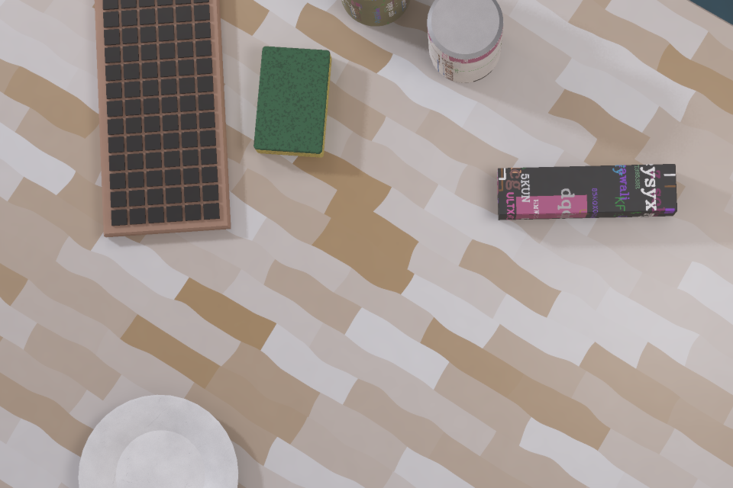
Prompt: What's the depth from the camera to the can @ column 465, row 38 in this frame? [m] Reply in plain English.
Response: The estimated depth of the can @ column 465, row 38 from the camera is 1.63 m.

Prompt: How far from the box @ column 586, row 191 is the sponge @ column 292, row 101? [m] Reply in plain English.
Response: The 3D distance between the sponge @ column 292, row 101 and the box @ column 586, row 191 comes to 0.31 m.

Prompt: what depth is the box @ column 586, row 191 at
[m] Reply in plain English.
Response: The box @ column 586, row 191 lies at roughly 1.68 m from the camera.

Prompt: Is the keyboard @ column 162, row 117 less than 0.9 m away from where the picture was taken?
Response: no

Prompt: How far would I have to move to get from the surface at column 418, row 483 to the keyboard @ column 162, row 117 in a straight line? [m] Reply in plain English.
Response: The 3D distance between the surface at column 418, row 483 and the keyboard @ column 162, row 117 comes to 0.46 m.

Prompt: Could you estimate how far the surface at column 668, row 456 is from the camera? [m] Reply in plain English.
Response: The surface at column 668, row 456 lies at roughly 1.67 m from the camera.

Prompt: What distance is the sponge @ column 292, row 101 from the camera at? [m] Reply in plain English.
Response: The sponge @ column 292, row 101 appears at a camera distance of 1.71 m.

